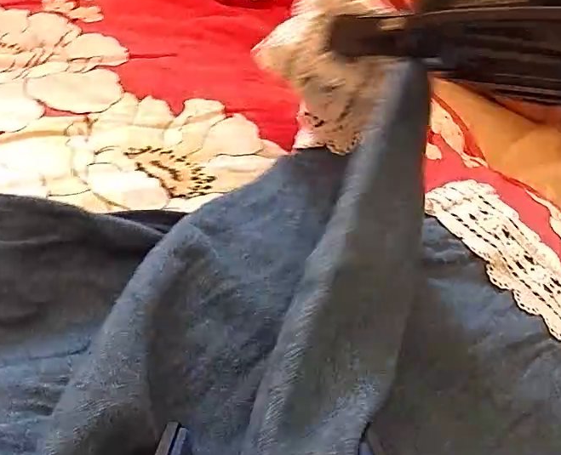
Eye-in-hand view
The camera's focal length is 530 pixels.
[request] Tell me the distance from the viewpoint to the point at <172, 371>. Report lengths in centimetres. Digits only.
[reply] 13.4
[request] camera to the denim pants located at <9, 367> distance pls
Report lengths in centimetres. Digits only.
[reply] 11.6
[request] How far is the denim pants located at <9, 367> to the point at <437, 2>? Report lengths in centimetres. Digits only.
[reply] 15.3
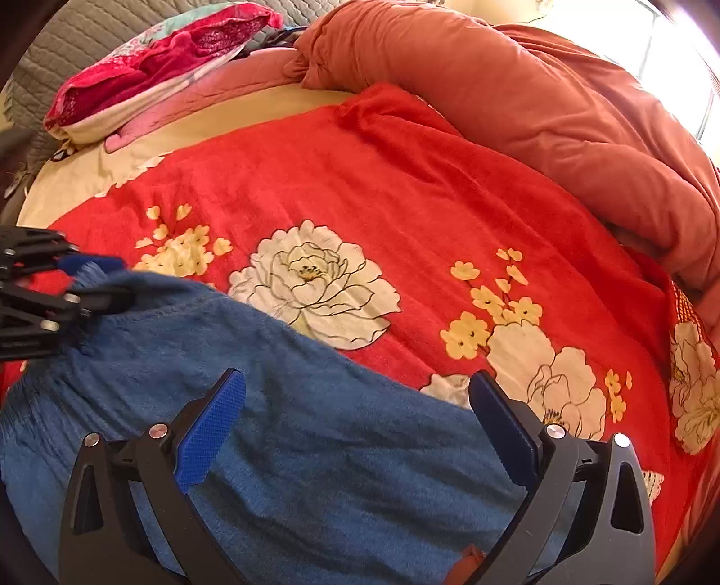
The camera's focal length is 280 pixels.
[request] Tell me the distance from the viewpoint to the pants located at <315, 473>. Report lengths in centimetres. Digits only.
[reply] 10.9
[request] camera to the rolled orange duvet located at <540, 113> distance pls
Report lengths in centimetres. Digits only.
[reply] 23.0
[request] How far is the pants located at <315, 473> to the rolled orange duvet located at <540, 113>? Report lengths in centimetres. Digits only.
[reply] 41.6
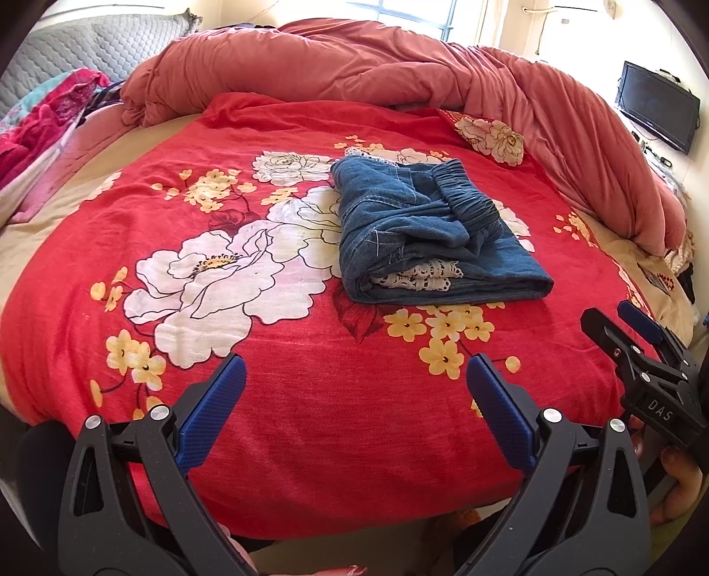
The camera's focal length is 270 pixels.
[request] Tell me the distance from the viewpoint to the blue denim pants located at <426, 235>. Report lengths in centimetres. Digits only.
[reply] 16.3
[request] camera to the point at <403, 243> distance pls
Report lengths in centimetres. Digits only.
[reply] 16.2
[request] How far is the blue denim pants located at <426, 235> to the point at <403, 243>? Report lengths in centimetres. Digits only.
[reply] 1.6
